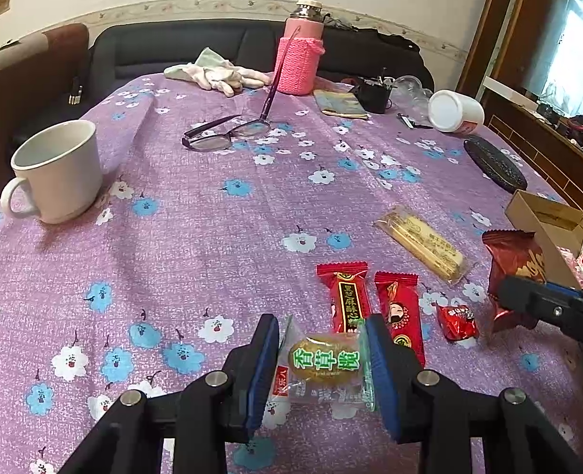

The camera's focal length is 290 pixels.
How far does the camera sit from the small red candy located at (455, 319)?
Its depth is about 17.1 centimeters.

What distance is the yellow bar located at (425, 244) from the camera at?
Maybe 23.2 centimeters.

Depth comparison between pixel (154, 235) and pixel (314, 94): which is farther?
It would be pixel (314, 94).

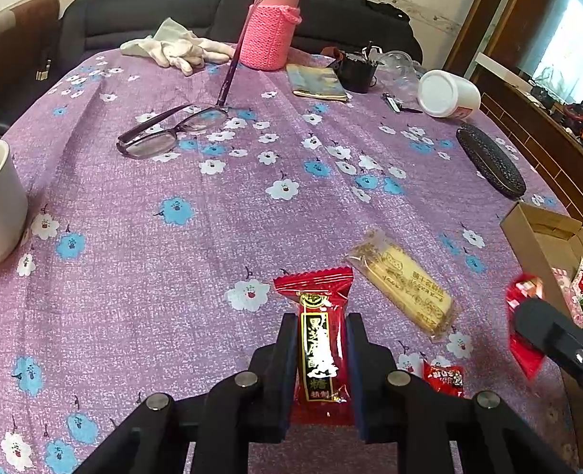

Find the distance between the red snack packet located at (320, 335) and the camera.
10.9 centimeters.

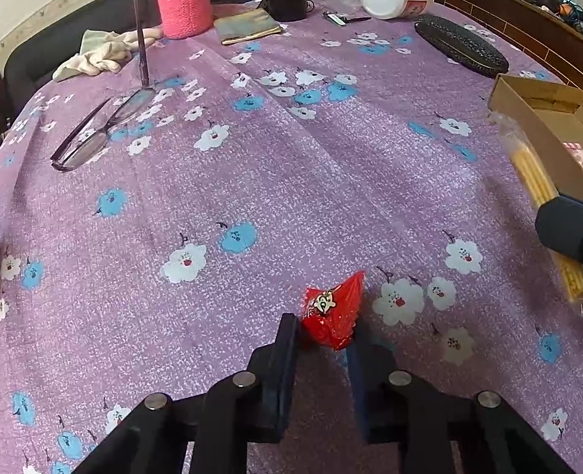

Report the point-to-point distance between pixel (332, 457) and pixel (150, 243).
It comes to 14.6 centimeters.

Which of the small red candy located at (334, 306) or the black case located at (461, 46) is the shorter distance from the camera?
I'd say the small red candy.

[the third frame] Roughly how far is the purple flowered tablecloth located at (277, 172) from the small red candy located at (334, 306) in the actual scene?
Best guess: 10.0 centimeters.

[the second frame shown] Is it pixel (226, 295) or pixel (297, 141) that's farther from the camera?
My answer is pixel (297, 141).

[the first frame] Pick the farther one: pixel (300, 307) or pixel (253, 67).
I think pixel (253, 67).

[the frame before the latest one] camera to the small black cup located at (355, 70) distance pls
About 40.9 centimeters from the camera.

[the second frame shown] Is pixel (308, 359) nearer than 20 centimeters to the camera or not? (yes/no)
yes

